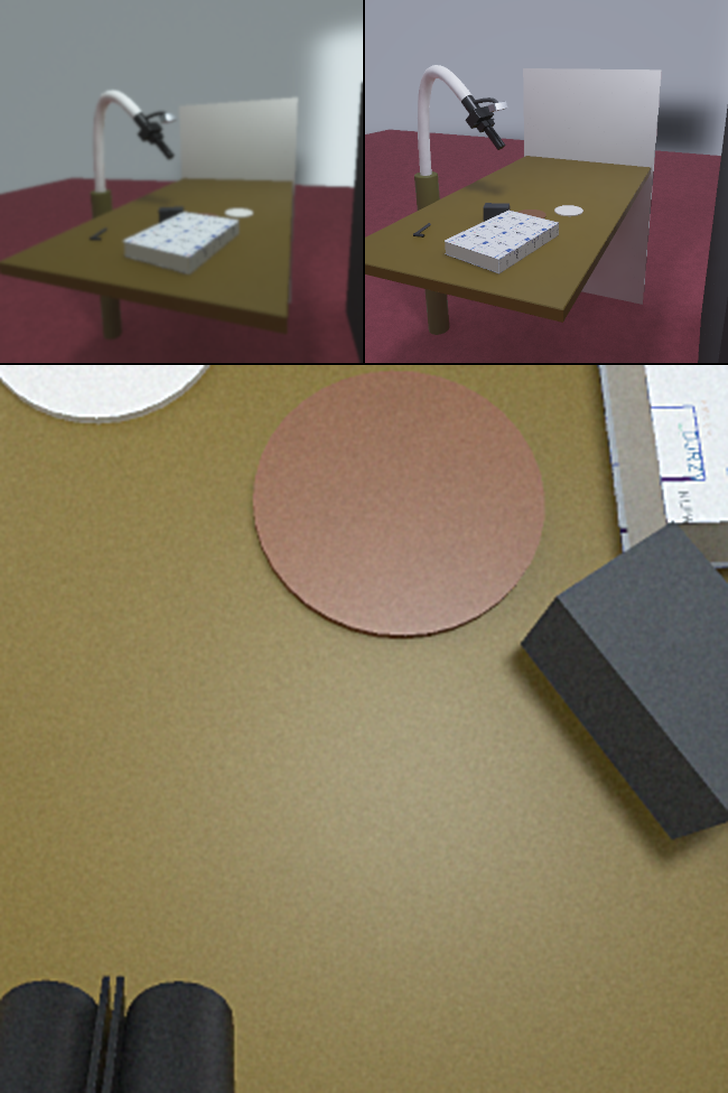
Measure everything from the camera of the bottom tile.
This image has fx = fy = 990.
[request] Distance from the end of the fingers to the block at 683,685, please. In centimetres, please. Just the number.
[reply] 20.5
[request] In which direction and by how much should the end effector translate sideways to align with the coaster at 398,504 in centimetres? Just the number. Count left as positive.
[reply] -7.0
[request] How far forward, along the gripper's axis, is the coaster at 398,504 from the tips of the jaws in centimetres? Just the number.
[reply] 23.1
